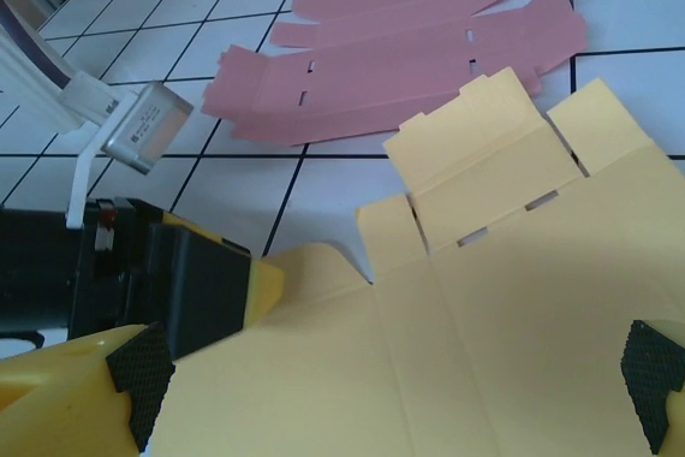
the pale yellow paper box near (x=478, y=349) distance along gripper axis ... 0.11 m
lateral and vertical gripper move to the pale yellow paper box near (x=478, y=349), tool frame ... 0.05 m right and 0.12 m down
